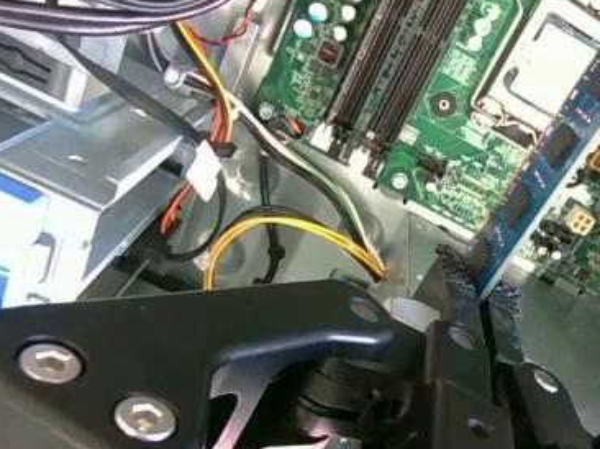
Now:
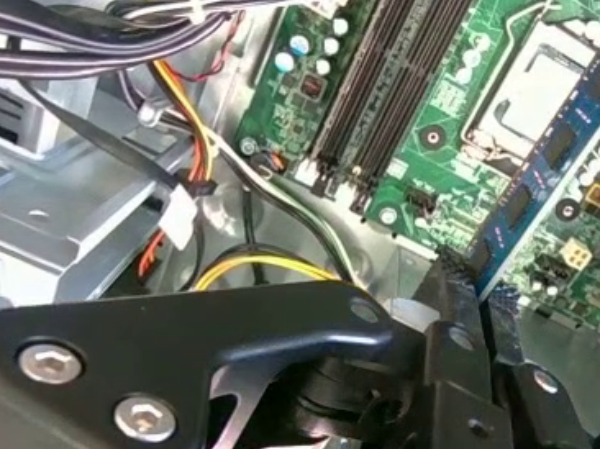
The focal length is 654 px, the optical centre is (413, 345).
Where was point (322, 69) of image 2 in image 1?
[338, 36]
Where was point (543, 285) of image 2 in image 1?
[548, 250]
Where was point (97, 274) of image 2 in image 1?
[123, 228]
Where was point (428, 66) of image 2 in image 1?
[440, 34]
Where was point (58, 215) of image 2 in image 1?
[93, 161]
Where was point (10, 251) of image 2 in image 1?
[54, 188]
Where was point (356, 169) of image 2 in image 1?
[370, 134]
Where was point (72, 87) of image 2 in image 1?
[103, 46]
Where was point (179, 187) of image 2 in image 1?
[204, 143]
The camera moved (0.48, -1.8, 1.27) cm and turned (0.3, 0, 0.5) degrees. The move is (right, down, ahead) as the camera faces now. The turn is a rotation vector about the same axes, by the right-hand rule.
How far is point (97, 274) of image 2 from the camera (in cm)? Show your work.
Match in image 1: (123, 228)
Lens distortion: small
Without the rotation = (123, 228) rotated by (-0.3, 0, -0.5) degrees = (122, 234)
Parallax in y = 234 − 274 = -40 px
Pixels from centre = 234 − 345 = -111 px
Depth = (focal length × move down − pixels from centre × move ahead) / parallax = (654 × (-1.8) − (-111) × 1.27) / (-40) = (-1177.2 − (-140.97)) / (-40) = -1036.23 / (-40) = 25.9 cm
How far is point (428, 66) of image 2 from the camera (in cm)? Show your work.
Match in image 1: (440, 34)
Lens distortion: small
Without the rotation = (440, 34) rotated by (-0.3, 0, -0.5) degrees = (437, 38)
Parallax in y = 38 − 66 = -28 px
Pixels from centre = 38 − 345 = -307 px
Depth = (focal length × move down − pixels from centre × move ahead) / parallax = (654 × (-1.8) − (-307) × 1.27) / (-28) = (-1177.2 − (-389.89)) / (-28) = -787.31 / (-28) = 28.1 cm
